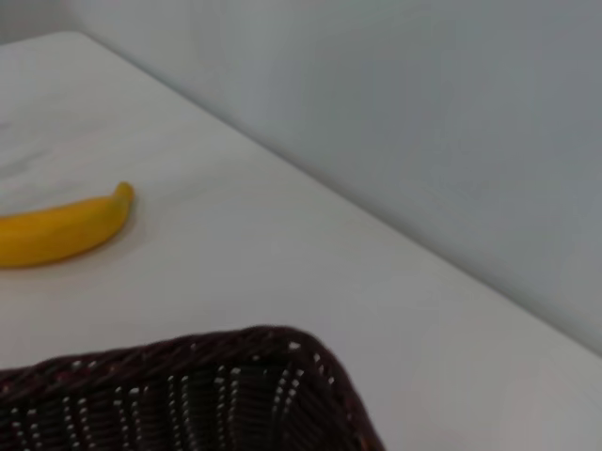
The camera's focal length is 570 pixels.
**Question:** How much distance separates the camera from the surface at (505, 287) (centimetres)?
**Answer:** 48.3

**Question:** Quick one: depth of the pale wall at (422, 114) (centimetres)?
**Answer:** 44.1

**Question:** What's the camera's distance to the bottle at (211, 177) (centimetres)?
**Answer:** Not in view.

